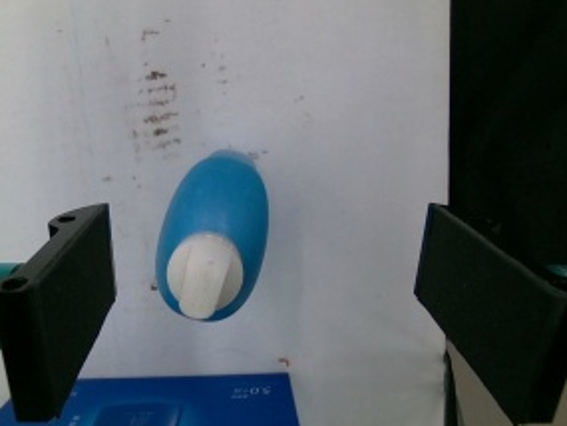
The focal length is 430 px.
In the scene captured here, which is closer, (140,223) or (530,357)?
(530,357)

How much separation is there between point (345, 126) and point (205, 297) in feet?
0.779

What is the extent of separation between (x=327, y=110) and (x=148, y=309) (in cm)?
23.3

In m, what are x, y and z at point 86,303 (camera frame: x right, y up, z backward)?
(-0.041, -0.019, -0.085)

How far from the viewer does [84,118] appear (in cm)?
34.5

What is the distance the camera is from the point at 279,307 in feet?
1.275

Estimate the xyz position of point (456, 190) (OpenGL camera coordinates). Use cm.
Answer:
(14.7, 1.9, -39.2)

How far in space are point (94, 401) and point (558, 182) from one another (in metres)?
0.434

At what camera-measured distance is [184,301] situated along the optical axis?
6.85 inches

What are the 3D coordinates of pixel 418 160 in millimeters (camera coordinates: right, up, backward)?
(112, 44, -380)

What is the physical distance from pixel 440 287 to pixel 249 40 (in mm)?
299

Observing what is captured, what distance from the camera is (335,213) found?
14.97 inches

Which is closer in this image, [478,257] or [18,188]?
[478,257]

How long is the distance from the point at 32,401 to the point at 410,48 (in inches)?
14.49

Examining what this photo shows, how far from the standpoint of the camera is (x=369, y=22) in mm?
358

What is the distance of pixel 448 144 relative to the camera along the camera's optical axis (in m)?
0.381

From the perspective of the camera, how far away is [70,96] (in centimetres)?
34.1

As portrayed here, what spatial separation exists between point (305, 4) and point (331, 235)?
190mm

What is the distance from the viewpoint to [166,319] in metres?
0.379

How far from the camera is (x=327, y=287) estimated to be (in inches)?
15.35

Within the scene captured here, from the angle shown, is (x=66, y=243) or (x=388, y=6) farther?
(x=388, y=6)
